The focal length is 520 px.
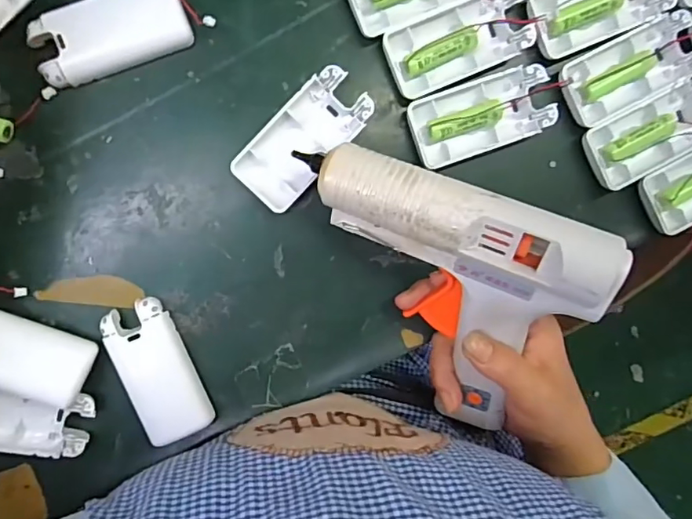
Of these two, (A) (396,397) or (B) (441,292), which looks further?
(A) (396,397)

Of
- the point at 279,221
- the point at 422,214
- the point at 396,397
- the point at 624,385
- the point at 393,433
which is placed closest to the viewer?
the point at 422,214

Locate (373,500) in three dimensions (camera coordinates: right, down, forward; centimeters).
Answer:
(1.2, 11.1, 24.2)

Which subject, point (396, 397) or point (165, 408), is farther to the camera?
point (396, 397)

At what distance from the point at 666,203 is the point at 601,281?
0.473ft

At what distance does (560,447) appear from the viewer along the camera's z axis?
1.102 ft

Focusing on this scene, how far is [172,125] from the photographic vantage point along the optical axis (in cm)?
34.1

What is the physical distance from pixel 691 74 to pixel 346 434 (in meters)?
0.326

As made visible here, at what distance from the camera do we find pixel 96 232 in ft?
1.123

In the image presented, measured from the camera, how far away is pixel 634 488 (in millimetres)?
362

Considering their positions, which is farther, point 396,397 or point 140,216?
point 396,397

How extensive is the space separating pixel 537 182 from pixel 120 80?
0.966ft

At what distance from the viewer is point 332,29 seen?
34.3cm

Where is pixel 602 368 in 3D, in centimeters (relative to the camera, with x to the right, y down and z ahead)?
(55.8, 23.9, 114.2)

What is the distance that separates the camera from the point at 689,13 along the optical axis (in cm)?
34.6

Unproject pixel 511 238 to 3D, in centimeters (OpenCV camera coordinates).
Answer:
(8.7, -1.1, 27.7)

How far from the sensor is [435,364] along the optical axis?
0.348 m

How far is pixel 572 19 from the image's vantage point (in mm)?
340

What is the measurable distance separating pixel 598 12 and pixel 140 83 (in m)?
0.300

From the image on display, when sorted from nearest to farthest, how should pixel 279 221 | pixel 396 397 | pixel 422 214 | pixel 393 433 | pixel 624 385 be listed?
pixel 422 214 → pixel 393 433 → pixel 279 221 → pixel 396 397 → pixel 624 385

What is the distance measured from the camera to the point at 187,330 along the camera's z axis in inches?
13.92

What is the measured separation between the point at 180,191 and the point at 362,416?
0.618 feet

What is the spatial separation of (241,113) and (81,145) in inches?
4.07
